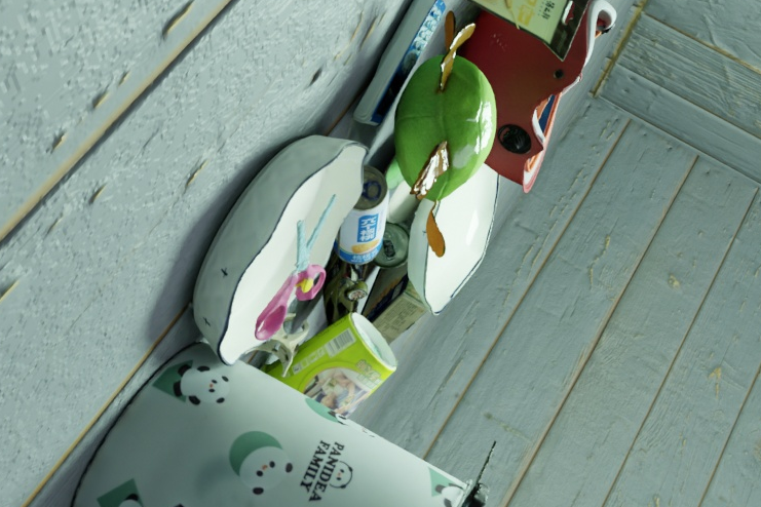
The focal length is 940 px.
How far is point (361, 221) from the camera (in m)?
0.921
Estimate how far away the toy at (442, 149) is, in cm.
85.3
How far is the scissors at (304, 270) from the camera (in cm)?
72.4
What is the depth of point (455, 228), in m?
1.111
